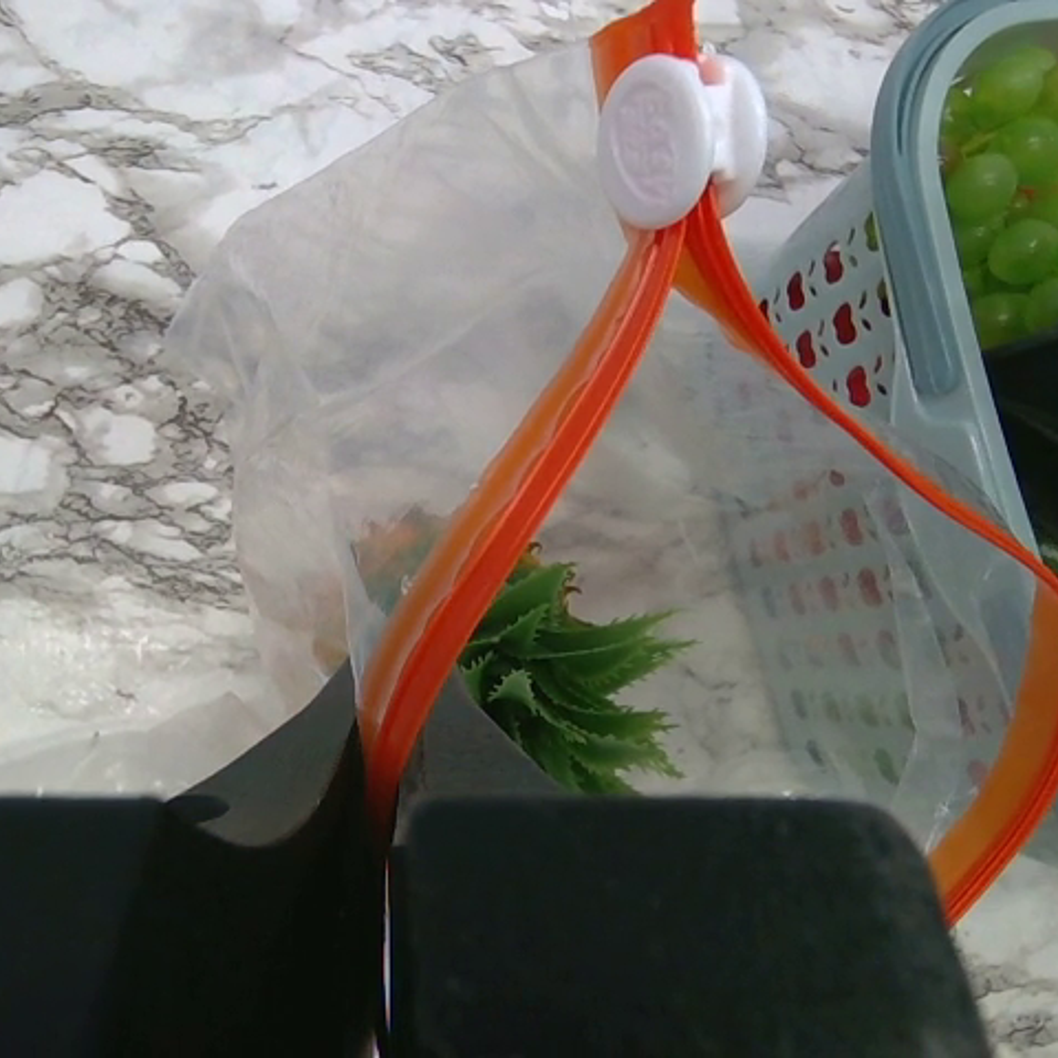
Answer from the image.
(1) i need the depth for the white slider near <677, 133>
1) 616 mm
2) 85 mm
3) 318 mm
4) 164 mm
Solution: 2)
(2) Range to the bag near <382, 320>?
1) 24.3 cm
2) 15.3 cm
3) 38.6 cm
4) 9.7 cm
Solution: 3)
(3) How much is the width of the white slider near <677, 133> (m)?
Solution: 0.017 m.
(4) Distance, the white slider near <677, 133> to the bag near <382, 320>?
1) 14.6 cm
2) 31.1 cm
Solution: 2)
